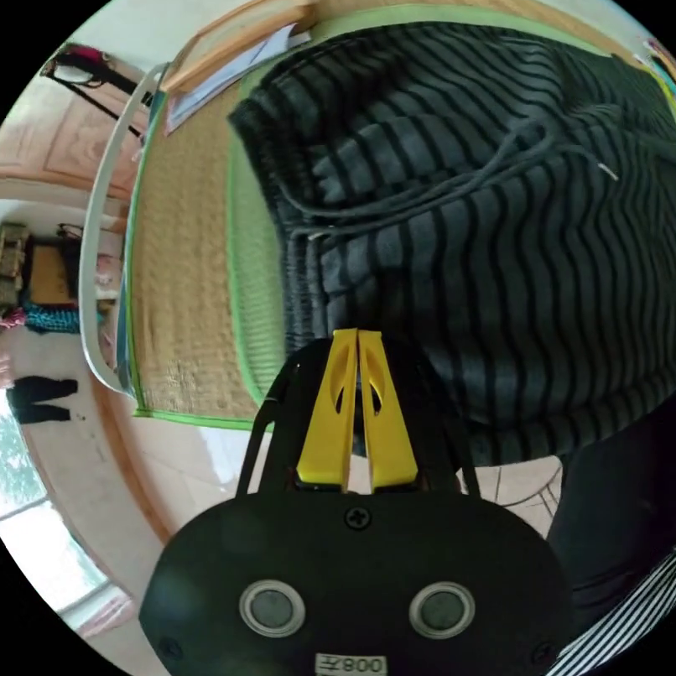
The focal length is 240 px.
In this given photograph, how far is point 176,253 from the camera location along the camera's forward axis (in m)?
0.31

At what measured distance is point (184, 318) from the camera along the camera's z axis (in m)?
0.31

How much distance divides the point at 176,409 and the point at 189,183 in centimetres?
37.3

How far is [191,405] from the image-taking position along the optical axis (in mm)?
318

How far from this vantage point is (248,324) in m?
0.28

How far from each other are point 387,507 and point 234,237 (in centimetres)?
32.3

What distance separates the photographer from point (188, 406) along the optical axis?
12.62 inches

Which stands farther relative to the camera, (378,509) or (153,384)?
(153,384)

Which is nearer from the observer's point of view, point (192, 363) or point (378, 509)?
point (378, 509)

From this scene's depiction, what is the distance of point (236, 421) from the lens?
0.29 m

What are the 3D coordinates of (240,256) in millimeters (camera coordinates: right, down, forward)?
(-125, -103, 276)

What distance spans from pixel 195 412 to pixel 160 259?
10.08 inches

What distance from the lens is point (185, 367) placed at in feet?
1.04

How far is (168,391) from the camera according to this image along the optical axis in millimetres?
335

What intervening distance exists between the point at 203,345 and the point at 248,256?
13.9 centimetres

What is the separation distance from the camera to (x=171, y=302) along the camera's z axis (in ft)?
1.05

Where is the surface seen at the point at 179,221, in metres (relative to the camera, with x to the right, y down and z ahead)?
(-0.261, -0.187, 0.309)

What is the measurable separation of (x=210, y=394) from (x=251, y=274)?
177mm

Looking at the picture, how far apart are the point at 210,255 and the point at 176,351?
0.512 feet

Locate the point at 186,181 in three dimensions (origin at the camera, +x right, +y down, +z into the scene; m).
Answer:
(-0.263, -0.261, 0.302)
